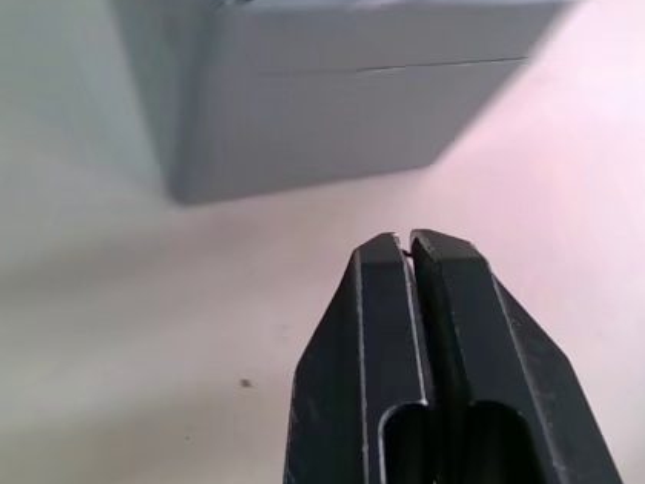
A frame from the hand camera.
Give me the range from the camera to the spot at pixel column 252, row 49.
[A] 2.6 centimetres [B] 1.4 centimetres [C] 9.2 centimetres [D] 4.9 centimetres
C
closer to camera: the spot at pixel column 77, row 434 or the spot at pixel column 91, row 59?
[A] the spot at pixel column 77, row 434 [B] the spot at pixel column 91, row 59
A
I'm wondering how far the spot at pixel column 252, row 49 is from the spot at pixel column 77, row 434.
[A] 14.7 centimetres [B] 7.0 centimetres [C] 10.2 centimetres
B
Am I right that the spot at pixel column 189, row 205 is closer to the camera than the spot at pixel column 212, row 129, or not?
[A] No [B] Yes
A
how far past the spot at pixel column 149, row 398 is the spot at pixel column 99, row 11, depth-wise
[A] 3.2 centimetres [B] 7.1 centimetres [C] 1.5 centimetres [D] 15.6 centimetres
A
